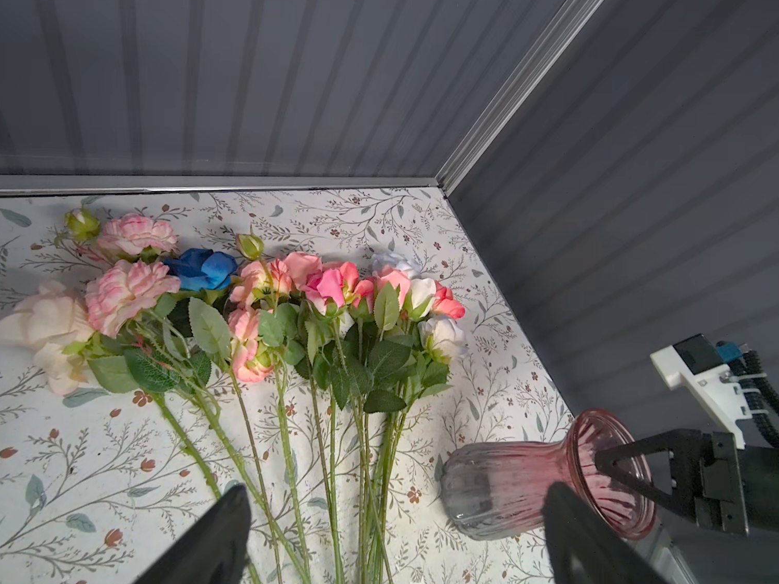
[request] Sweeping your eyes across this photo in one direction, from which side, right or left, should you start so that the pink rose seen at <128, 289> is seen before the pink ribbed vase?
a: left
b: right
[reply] a
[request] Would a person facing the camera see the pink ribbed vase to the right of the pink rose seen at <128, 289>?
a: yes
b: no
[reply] b
